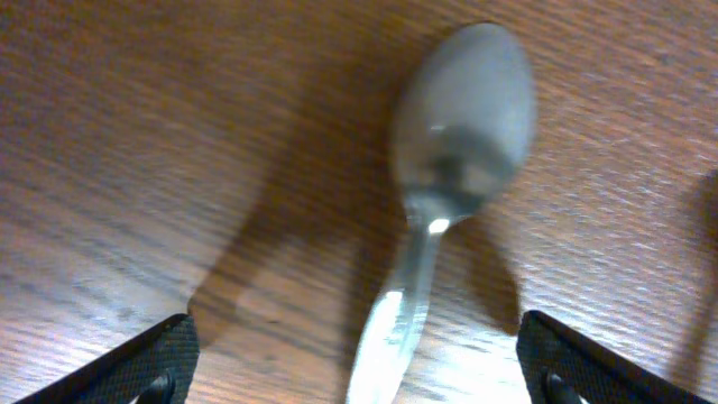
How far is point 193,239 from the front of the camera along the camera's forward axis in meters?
0.093

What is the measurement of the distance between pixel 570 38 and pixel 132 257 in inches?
4.75

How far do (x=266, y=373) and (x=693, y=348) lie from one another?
0.122 meters

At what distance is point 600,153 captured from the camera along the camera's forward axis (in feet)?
0.296

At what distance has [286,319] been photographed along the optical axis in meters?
0.099

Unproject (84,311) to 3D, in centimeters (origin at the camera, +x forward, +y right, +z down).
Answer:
(9.7, -7.4, 2.9)

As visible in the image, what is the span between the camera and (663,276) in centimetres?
9.8

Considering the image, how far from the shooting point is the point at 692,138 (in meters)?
0.090

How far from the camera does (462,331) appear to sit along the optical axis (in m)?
0.101

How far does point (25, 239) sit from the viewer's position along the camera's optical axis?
93 millimetres

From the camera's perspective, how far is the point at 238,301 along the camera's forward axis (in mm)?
98

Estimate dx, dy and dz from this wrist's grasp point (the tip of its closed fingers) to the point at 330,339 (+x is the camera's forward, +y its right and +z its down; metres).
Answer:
(0.005, -0.007, 0.004)

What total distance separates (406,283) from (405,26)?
60 millimetres

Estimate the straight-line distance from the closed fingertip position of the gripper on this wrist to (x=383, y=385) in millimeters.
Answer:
16

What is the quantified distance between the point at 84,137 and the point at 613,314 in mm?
145

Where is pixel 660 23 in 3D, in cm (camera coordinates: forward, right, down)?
(8.3, 6.9, -4.2)

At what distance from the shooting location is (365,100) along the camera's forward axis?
86 millimetres

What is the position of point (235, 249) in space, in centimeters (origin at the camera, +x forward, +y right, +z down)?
(9.4, -3.2, 1.2)

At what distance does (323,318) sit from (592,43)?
0.095 m

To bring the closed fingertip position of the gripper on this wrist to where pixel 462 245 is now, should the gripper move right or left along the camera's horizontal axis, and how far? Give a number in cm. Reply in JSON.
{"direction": "right", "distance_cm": 2.8}

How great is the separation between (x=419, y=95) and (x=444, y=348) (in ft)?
0.225
